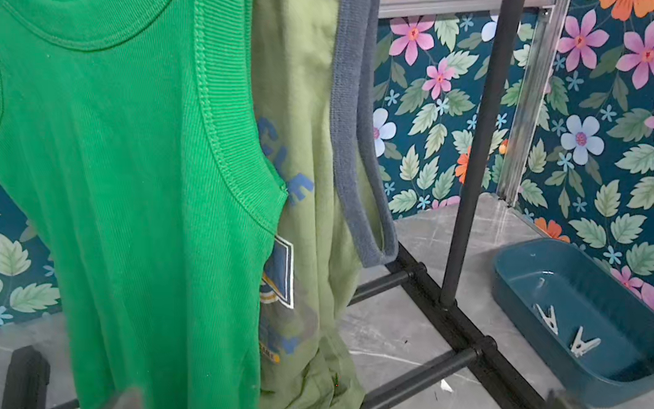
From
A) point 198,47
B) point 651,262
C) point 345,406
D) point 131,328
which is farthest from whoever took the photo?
point 651,262

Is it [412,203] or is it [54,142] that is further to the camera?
[412,203]

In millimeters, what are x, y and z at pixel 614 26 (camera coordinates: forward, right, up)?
(640, 480, 278)

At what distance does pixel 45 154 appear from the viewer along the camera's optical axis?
32.9cm

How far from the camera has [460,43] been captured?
69.8cm

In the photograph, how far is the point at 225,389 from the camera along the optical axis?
294 mm

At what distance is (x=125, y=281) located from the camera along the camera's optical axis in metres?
0.32

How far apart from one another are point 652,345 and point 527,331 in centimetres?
16.5

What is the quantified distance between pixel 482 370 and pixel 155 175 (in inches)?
18.74

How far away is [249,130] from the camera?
8.36 inches

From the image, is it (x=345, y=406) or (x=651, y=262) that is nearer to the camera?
(x=345, y=406)

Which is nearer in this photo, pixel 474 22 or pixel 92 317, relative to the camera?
pixel 92 317

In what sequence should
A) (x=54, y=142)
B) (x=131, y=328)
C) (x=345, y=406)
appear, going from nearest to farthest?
(x=54, y=142) → (x=131, y=328) → (x=345, y=406)

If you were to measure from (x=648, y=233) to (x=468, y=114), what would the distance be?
0.36m

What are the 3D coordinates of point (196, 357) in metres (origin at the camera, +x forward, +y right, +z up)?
(0.278, -0.083, -0.092)

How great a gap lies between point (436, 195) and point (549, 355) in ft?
1.25

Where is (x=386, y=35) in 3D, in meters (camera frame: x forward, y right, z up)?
(0.647, 0.096, 0.257)

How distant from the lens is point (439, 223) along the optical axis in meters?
0.83

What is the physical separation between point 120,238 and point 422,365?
0.42 m

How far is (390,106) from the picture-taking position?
28.06 inches

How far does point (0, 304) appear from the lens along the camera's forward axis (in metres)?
0.64

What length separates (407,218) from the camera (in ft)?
2.75

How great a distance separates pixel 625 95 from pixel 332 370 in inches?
24.62
